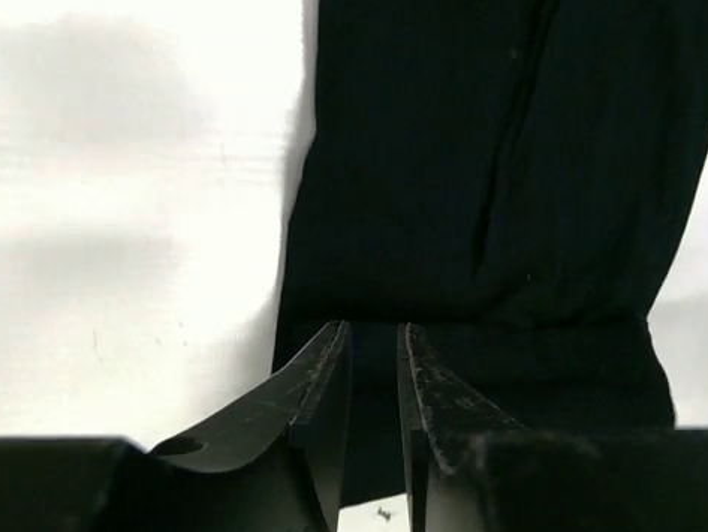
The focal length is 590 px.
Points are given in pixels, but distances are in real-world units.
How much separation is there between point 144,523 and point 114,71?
19.4 centimetres

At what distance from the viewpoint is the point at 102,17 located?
0.19 metres

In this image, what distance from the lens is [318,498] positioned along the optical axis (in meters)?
0.09

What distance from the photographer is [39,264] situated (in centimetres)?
21.1

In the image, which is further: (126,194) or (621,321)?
(621,321)

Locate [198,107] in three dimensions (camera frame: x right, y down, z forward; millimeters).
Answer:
(-56, -57, 215)

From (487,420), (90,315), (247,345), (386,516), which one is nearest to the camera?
(487,420)

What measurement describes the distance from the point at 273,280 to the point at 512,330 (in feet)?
0.45

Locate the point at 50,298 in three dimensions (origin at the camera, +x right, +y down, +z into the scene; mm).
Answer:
(-108, 12, 216)

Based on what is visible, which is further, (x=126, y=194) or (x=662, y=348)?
(x=662, y=348)

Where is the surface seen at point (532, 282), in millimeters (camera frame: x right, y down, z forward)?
(93, 9, 301)

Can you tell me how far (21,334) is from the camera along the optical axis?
21.6cm

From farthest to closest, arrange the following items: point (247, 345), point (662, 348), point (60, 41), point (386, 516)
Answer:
point (662, 348) > point (386, 516) > point (247, 345) > point (60, 41)

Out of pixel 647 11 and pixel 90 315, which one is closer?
pixel 90 315

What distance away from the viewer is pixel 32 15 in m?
0.19

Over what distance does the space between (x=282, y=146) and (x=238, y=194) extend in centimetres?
2.5

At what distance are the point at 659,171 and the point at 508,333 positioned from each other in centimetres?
12.7

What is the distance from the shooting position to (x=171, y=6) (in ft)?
0.66

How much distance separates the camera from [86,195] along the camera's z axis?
210 mm

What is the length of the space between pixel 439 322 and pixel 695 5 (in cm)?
20.8

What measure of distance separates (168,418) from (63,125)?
0.12m

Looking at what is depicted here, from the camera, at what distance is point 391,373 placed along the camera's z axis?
0.919ft

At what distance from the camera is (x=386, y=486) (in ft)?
0.96
